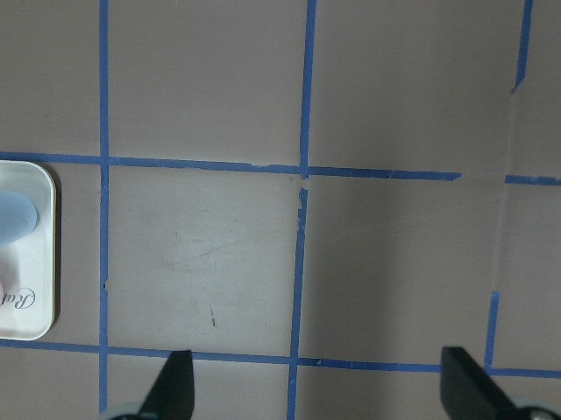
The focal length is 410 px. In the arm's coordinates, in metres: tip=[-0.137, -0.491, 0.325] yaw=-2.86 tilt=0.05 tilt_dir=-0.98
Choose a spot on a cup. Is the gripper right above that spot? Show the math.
Cup: pixel (18, 212)
Spot straight below the gripper: (299, 241)
Offset right in the picture ≈ -0.319 m
Offset up in the picture ≈ 0.045 m
Picture right, in the arm's axes = (cos(yaw), sin(yaw)) = (cos(-2.86), sin(-2.86)) = (-0.961, -0.278)
Picture up, in the arm's axes = (-sin(yaw), cos(yaw)) = (0.278, -0.961)
Move = offset right × picture right + offset up × picture up = -0.319 × (-0.961, -0.278) + 0.045 × (0.278, -0.961) = (0.319, 0.045) m
Target = tip + move = (-0.137, -0.491) + (0.319, 0.045) = (0.182, -0.446) m
Distance to move = √(0.319² + 0.045²) = 0.322 m
Lined up (within 0.02 m)? 0.322 ≥ 0.02, so no
